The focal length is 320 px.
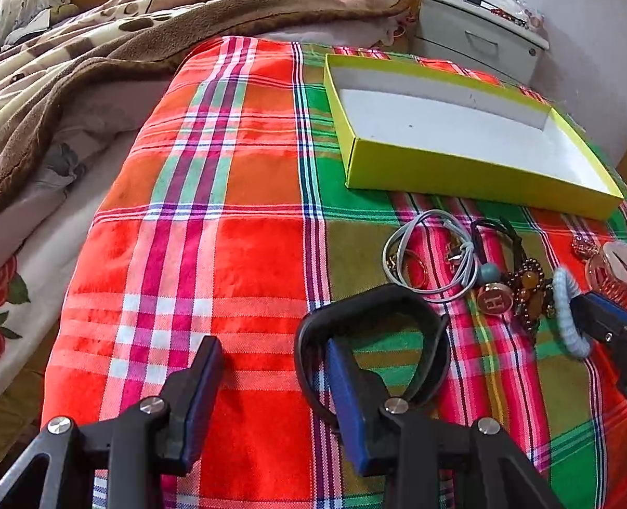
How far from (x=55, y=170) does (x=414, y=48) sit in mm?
975

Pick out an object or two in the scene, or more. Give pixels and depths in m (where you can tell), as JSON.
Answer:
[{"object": "plaid cloth", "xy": [225, 268], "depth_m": 0.141}, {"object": "pale blue spiral hair tie", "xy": [569, 315]}, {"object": "open yellow box", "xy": [474, 185], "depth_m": 0.182}, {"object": "brown blanket", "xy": [17, 112], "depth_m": 0.298}]

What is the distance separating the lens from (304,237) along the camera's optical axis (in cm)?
15.7

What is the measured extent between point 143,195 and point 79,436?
13.9cm

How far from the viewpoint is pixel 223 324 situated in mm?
126

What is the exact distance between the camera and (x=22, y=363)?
0.235 meters

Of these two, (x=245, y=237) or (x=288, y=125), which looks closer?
(x=245, y=237)

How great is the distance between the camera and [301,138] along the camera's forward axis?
0.208 meters

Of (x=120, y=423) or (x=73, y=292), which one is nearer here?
(x=120, y=423)

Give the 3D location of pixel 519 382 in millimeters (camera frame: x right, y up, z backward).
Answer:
(103, -60, -124)

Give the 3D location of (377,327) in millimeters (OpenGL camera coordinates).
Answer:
(28, -32, -135)

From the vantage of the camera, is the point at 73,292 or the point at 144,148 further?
the point at 144,148

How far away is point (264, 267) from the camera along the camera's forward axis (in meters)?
0.144

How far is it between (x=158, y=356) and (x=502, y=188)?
0.219 meters

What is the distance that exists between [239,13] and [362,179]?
0.471 m

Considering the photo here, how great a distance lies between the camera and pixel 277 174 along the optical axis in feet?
0.599

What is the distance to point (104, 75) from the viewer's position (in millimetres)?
278

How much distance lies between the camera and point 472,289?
154mm
